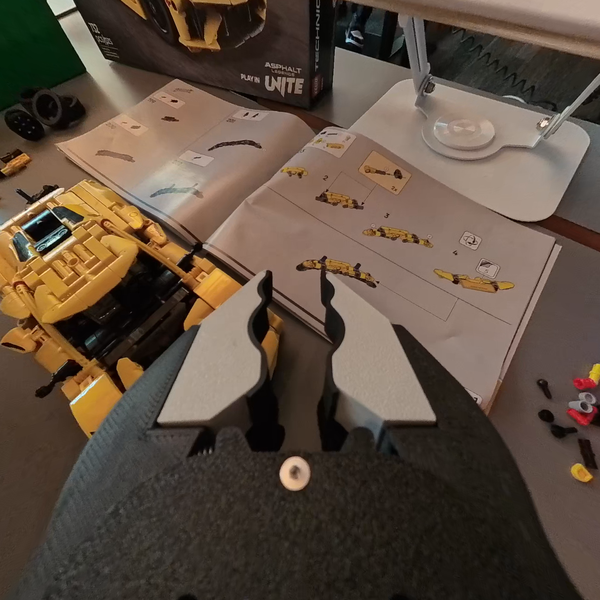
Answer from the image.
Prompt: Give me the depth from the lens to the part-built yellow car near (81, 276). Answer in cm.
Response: About 16.1 cm.

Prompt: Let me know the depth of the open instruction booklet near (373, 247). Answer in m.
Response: About 0.229 m.

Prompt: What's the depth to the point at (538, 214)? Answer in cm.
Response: It's 23.3 cm away.

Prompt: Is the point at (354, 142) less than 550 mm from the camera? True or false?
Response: True.

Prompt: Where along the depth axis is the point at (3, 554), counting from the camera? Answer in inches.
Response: Estimated at 6.2 in.

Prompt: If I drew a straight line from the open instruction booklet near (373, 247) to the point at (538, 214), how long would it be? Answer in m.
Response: 0.157 m or so.

